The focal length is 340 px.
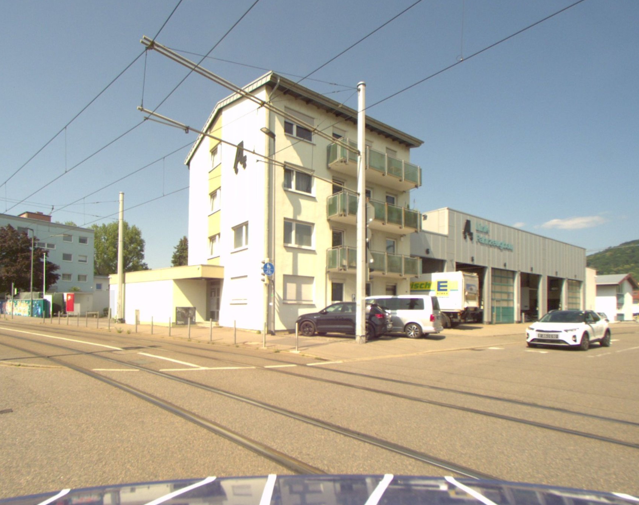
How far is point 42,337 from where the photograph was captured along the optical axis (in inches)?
540

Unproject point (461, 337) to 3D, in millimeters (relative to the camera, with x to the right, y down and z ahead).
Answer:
(7174, 4454, 18412)

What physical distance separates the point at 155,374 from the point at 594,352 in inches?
630

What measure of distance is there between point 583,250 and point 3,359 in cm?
5351

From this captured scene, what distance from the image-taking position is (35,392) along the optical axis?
545cm

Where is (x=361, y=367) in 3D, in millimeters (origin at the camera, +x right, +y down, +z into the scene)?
(1108, 3160, 9390)

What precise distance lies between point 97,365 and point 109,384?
256cm

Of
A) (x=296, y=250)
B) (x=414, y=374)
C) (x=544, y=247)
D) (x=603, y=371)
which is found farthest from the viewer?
(x=544, y=247)

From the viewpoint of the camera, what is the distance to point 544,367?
10286mm

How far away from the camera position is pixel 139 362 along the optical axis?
847 centimetres

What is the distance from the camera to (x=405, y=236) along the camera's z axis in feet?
74.9

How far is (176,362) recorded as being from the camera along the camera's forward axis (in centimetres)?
865

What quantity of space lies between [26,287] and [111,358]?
43.8 metres

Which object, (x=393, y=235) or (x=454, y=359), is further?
(x=393, y=235)

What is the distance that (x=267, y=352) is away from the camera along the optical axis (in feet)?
36.4

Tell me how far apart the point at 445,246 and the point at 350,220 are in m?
10.5

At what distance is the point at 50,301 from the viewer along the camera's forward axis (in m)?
34.1

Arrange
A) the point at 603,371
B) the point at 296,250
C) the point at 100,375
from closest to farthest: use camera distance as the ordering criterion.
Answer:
the point at 100,375
the point at 603,371
the point at 296,250

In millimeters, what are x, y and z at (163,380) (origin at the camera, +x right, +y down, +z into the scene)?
(-3327, 2688, 6649)

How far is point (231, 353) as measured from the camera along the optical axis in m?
10.9

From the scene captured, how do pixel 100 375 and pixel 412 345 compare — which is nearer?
pixel 100 375

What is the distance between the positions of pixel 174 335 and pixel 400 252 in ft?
47.0

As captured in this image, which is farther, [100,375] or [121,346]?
[121,346]
